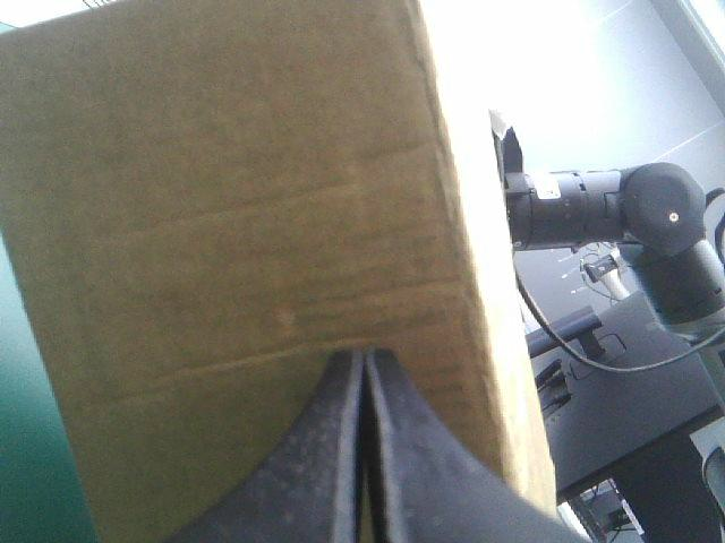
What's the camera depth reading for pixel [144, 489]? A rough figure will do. Relative to the camera, pixel [144, 489] sits at a depth of 5 in.
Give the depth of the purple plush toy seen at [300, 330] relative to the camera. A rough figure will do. I can't see the purple plush toy here.
